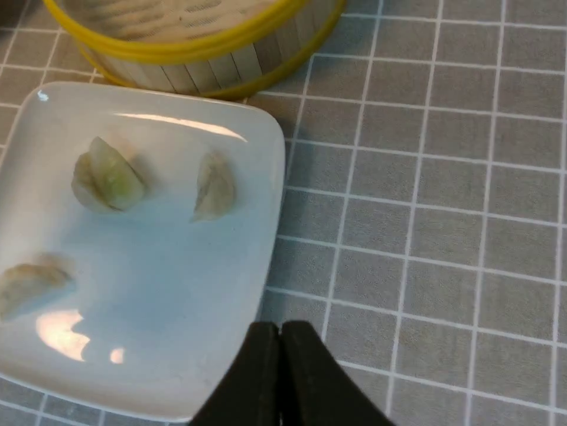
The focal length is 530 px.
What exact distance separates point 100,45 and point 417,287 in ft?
0.944

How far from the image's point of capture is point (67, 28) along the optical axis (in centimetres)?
40.5

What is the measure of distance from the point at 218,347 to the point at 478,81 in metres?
0.273

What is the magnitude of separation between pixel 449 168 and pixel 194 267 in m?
0.198

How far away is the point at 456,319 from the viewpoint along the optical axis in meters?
0.356

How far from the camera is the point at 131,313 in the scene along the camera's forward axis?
0.389 meters

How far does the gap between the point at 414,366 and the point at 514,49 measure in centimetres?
24.8

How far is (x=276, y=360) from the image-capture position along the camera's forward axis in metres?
0.097

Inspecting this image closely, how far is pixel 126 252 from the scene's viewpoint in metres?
0.405

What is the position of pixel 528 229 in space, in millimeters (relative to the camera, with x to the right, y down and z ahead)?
(164, 11, 368)

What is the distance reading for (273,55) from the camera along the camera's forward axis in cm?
41.2

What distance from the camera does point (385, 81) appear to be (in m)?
0.425

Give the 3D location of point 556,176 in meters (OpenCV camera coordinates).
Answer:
(0.186, -0.025, 0.377)

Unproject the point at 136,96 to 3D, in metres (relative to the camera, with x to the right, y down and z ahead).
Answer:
(-0.119, -0.094, 0.432)

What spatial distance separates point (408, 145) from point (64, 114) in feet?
0.926

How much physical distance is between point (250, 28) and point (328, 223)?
149 mm

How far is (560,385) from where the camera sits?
33.4cm

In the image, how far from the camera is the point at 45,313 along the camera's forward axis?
0.399 metres
